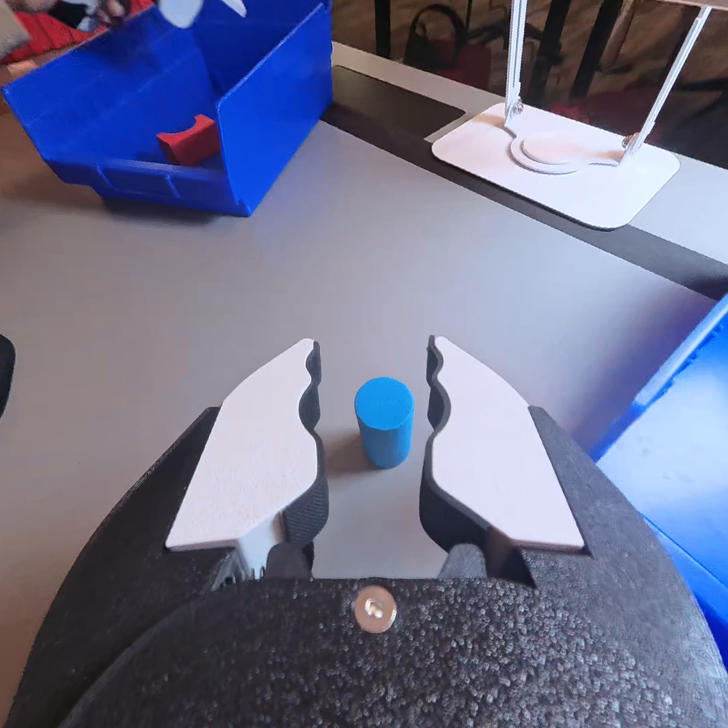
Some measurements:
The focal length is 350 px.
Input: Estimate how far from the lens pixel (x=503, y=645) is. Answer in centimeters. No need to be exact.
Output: 5 cm.
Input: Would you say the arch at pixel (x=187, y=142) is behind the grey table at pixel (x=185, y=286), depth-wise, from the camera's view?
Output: Yes
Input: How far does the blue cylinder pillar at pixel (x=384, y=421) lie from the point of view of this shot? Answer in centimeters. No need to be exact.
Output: The depth is 17 cm.
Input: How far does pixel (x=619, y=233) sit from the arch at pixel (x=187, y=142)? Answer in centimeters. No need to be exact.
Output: Roughly 46 cm in a straight line.
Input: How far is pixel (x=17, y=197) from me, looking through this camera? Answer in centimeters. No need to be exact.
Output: Close to 41 cm.
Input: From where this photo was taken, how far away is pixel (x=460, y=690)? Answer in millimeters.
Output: Approximately 42 mm.
